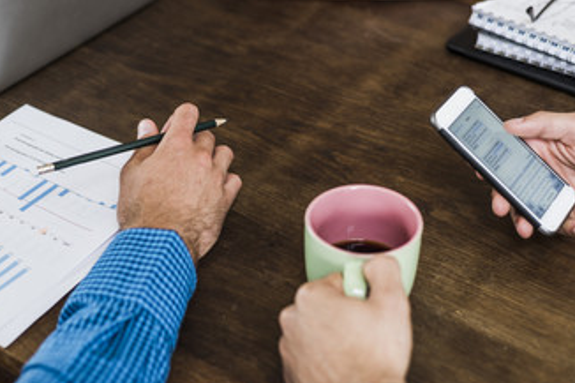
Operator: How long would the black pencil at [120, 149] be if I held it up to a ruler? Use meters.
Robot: Around 0.159 meters, longest side.
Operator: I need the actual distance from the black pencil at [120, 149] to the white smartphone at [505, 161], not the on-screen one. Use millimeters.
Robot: That's roughly 310 millimeters.
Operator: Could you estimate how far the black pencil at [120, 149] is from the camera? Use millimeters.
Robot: Somewhere near 1089 millimeters.
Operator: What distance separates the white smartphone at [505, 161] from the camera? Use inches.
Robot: 40.9 inches from the camera.
